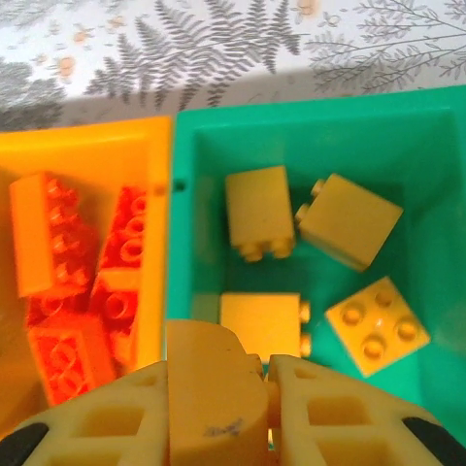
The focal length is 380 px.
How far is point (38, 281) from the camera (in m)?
0.189
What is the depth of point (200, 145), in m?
0.168
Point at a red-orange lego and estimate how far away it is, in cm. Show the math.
Pixel: (54, 243)
Edge pixels: (50, 175), (59, 297)
Size in the image = √((59 - 50)² + (297 - 175)²) = 122 px
Actual size ≈ 6.7 cm
Distance from the camera = focal length · actual size / size in the image = 380 · 6.7 / 122 = 20.9 cm
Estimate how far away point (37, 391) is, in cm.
23.2
